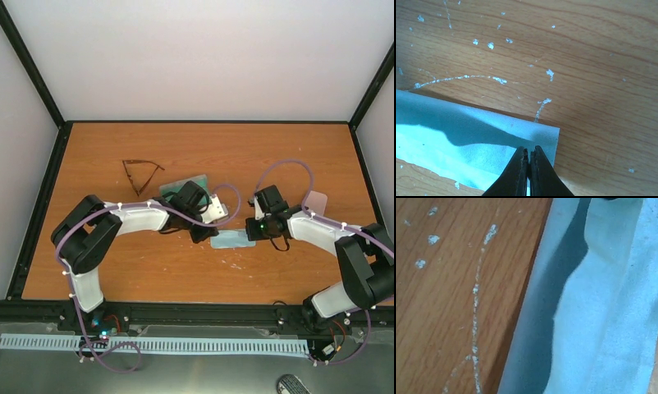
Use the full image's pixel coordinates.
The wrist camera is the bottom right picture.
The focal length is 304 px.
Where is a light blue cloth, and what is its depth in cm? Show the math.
Pixel: (609, 312)
Opposite edges: (519, 316), (654, 356)
Size in pixels = sqrt((654 - 519)**2 + (356 - 316)**2) = 141 px
Real size ~ 6.2 cm
Distance = focal length * real size / size in pixels = 304 * 6.2 / 141 = 13.4 cm
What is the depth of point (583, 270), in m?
0.127
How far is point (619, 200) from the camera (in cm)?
13.9
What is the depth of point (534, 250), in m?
0.136
